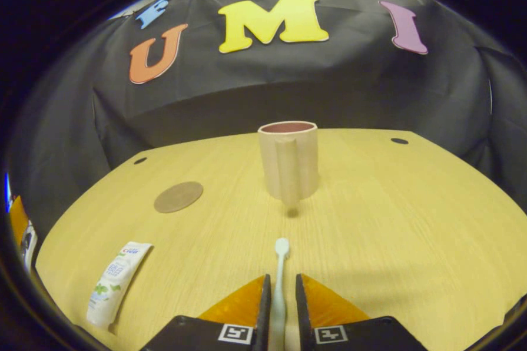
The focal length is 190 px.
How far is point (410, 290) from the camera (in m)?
0.121
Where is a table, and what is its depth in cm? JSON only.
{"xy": [409, 213], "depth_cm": 20.9}
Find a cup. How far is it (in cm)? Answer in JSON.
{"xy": [288, 160], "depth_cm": 18.4}
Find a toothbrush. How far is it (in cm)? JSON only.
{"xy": [279, 284], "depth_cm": 14.0}
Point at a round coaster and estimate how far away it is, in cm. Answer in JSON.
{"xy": [178, 196], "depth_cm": 28.6}
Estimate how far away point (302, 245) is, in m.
0.187
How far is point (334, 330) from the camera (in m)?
0.063
